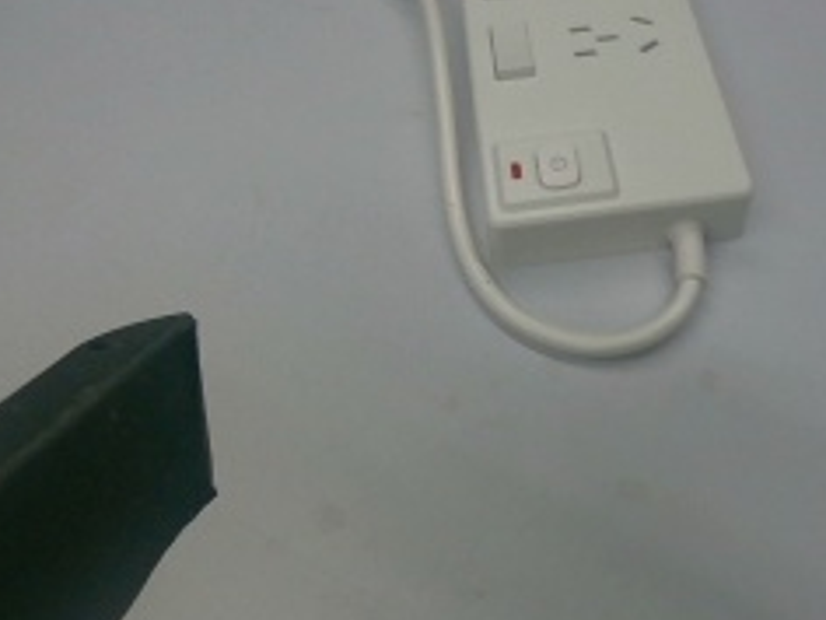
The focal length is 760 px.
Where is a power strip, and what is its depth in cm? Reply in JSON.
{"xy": [610, 152], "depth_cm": 25.1}
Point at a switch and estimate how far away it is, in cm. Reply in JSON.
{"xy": [512, 43], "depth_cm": 28.0}
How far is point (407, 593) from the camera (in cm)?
20.8
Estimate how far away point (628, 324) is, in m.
0.246
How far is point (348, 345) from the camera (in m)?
0.250
